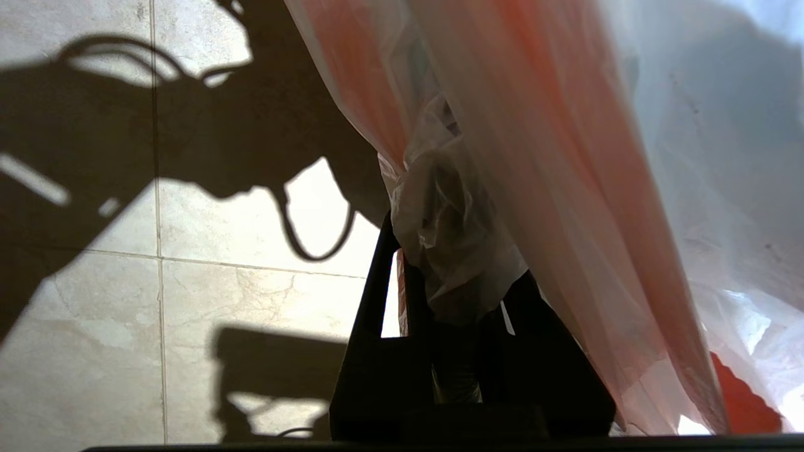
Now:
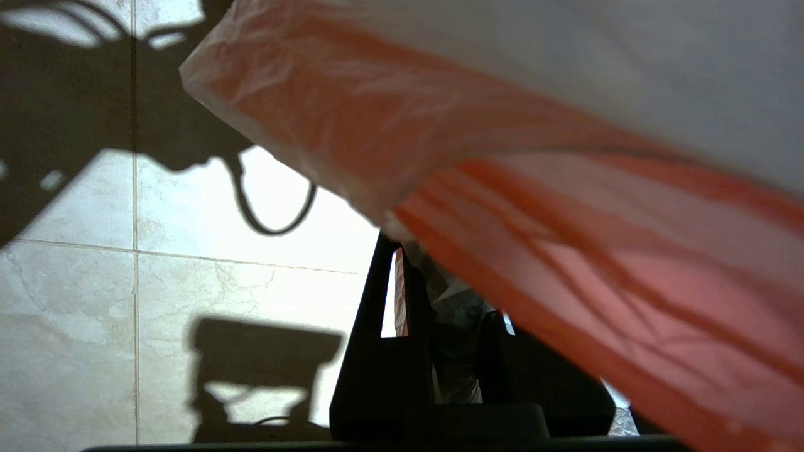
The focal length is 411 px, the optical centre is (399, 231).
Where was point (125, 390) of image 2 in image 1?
[153, 397]
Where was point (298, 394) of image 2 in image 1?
[321, 405]
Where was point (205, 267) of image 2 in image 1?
[226, 273]
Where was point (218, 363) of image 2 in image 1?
[240, 372]
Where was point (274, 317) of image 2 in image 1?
[295, 324]
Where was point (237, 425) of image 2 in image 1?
[261, 436]
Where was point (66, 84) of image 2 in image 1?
[92, 95]
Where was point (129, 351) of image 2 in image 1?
[155, 357]
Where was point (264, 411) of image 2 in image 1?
[289, 422]
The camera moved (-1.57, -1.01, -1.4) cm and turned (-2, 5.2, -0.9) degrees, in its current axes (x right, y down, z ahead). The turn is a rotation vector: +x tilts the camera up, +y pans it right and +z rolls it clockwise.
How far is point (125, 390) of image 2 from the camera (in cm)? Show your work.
Same point in image 1: (153, 397)
Lens distortion: small
Corrected for the turn = (153, 397) rotated by (2, -5.2, 0.9) degrees = (101, 386)
Parallax in x = 101 - 125 = -24 px
Pixels from centre = 101 - 399 = -298 px
Depth = (focal length * move right - pixels from centre * move ahead) / parallax = (411 * (-1.57) - (-298) * (-1.4)) / (-24) = (-645.27 - 417.2) / (-24) = -1062.47 / (-24) = 44.3 cm
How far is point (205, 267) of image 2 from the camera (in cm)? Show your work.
Same point in image 1: (226, 273)
Lens distortion: small
Corrected for the turn = (226, 273) rotated by (2, -5.2, 0.9) degrees = (180, 257)
Parallax in x = 180 - 205 = -25 px
Pixels from centre = 180 - 399 = -219 px
Depth = (focal length * move right - pixels from centre * move ahead) / parallax = (411 * (-1.57) - (-219) * (-1.4)) / (-25) = (-645.27 - 306.6) / (-25) = -951.87 / (-25) = 38.1 cm
